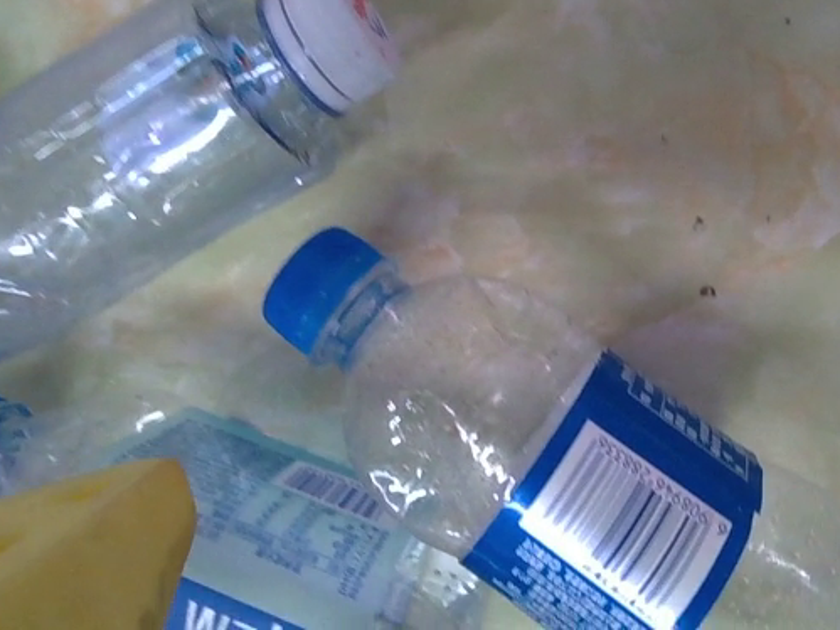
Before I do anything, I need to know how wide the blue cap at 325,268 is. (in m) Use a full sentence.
The width across the blue cap at 325,268 works out to 0.017 meters.
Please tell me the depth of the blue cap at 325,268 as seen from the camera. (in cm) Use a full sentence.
The blue cap at 325,268 has a depth from the camera of 15.0 centimeters.
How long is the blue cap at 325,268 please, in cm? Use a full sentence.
The physical length of the blue cap at 325,268 comes to roughly 2.8 centimeters.
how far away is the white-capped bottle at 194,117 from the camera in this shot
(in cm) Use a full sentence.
In this image, the depth of the white-capped bottle at 194,117 is roughly 14.1 centimeters.
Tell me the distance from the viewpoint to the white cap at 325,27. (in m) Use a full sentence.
The white cap at 325,27 is at a depth of 0.142 meters.
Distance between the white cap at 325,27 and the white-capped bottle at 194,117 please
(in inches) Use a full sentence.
The distance separating the white cap at 325,27 and the white-capped bottle at 194,117 is roughly 1.3 inches.
